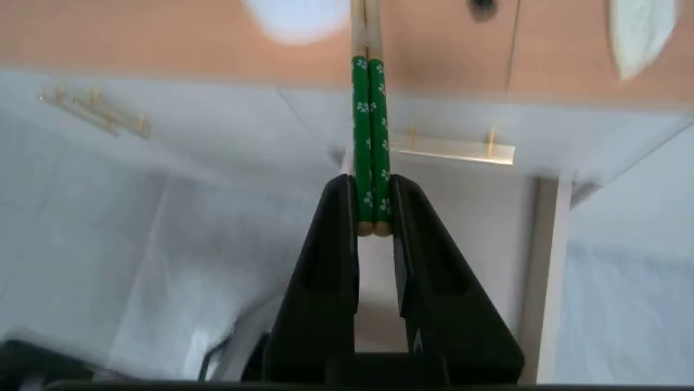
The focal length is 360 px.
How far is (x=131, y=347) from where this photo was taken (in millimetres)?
1226

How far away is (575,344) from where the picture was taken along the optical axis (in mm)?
827

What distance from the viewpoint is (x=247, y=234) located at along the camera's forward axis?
3.787 ft

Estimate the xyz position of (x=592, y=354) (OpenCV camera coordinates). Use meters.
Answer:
(0.572, 0.373, 0.811)

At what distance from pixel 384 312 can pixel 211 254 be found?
0.79 metres

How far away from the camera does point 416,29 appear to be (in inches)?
12.68

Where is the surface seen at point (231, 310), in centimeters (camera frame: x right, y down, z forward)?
(-36.4, 37.4, 113.2)

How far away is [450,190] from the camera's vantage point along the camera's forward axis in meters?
0.65

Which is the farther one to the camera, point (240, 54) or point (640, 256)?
point (640, 256)

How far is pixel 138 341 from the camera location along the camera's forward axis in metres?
1.22

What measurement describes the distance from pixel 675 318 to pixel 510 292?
0.52 meters

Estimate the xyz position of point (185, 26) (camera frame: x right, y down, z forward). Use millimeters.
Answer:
(-182, -190, 403)

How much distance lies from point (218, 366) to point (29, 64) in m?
0.70

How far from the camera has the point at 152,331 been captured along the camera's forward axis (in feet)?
3.97

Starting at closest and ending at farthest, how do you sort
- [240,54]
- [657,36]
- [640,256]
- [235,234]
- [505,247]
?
[657,36] < [240,54] < [505,247] < [640,256] < [235,234]

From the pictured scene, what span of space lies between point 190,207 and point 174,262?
19.6cm

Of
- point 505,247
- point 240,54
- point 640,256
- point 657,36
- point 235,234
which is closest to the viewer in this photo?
point 657,36

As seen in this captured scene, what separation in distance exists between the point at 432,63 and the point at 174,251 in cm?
118.8

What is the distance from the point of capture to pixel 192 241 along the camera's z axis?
1219 mm

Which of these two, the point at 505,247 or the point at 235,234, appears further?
the point at 235,234

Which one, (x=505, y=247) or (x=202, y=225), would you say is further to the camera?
(x=202, y=225)

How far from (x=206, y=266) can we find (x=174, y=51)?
3.046 ft

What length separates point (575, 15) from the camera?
28.9cm
